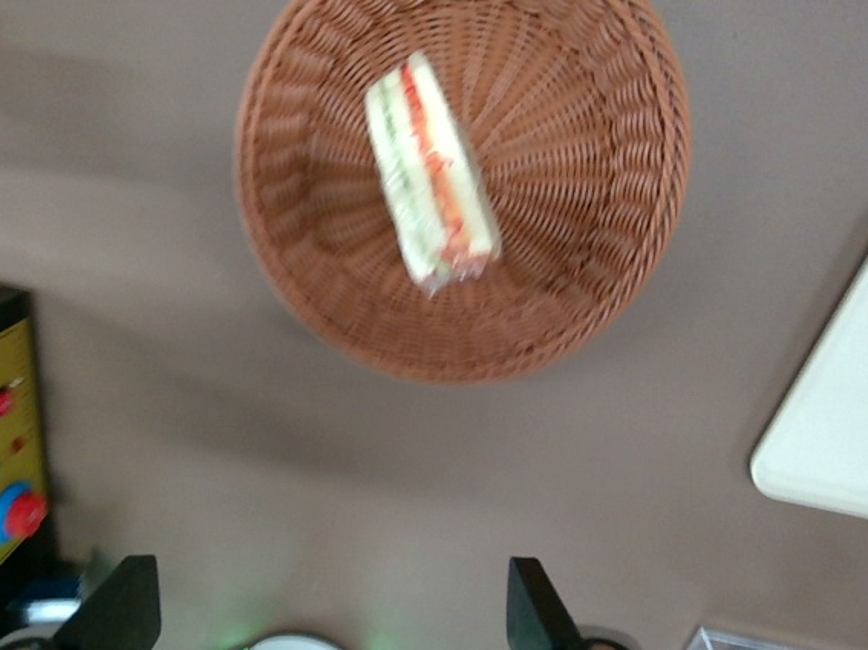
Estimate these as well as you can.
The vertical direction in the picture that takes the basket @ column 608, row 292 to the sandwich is up.
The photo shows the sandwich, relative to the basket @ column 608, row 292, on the left.
